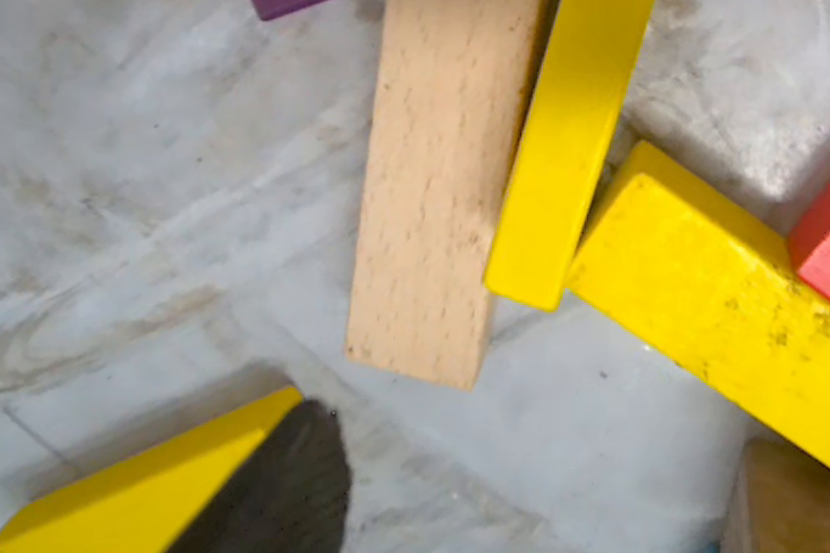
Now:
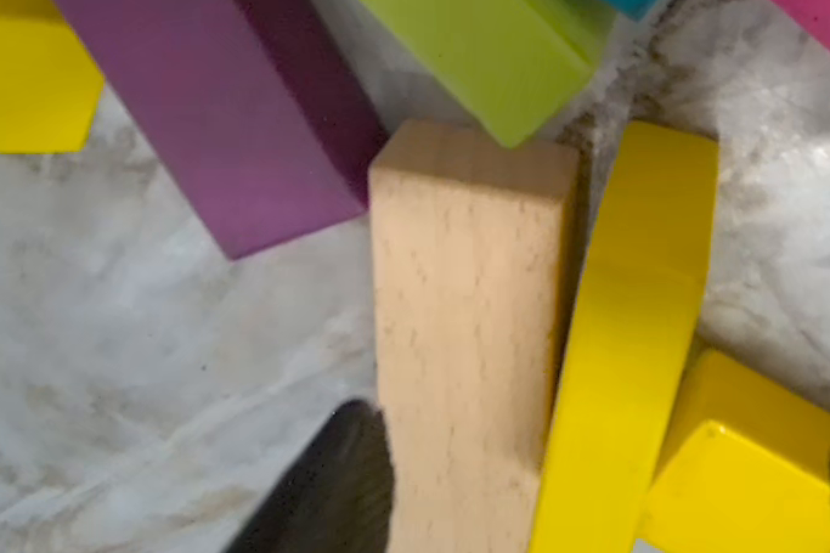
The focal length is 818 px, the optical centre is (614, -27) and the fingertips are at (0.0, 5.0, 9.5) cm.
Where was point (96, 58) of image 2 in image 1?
out of view
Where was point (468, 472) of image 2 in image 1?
[436, 226]
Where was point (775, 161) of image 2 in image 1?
out of view
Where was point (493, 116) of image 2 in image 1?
out of view
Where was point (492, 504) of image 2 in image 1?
[452, 261]
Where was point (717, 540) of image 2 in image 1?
[637, 294]
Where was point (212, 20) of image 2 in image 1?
out of view
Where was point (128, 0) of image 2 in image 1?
out of view
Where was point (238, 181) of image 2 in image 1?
out of view
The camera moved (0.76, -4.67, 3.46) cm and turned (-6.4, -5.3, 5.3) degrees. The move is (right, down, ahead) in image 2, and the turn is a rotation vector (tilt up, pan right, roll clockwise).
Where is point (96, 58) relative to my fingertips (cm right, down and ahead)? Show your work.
Same point in image 1: out of view, so can't triangulate
Estimated depth ≈ 12.0 cm
Right of the camera = (x - centre x) · depth / focal length = (96 - 614) · 12.0 / 818 = -7.6 cm
Down from the camera = (y - centre y) · depth / focal length = (58 - (-27)) · 12.0 / 818 = 1.2 cm
From the fingertips = (right, down, depth) - fingertips = (-7.6, 1.2, 12.0) - (0.0, 5.0, 9.5) = (-7.6, -3.8, 2.5) cm
Between the fingers? no
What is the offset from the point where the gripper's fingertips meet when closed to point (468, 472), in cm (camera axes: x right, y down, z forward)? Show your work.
Same point in image 1: (436, 226)
Lens distortion: small
With the camera's turn undone = (436, 226) rotated by (6.4, 5.3, -5.3) degrees = (537, 137)
Shift in y = 137 - 472 = -335 px
Pixels from centre = 137 - (-27) = 164 px
Depth = (focal length · move down - pixels from centre · move ahead) / shift = (818 · (-4.67) - 164 · 3.46) / (-335) = (-3820.06 - 567.44) / (-335) = -4387.5 / (-335) = 13.1 cm
Right of the camera ≈ -2.3 cm
Down from the camera ≈ 7.4 cm
From the fingertips = (right, down, depth) - fingertips = (-2.3, 7.4, 13.1) - (0.0, 5.0, 9.5) = (-2.3, 2.4, 3.6) cm
Between the fingers? no
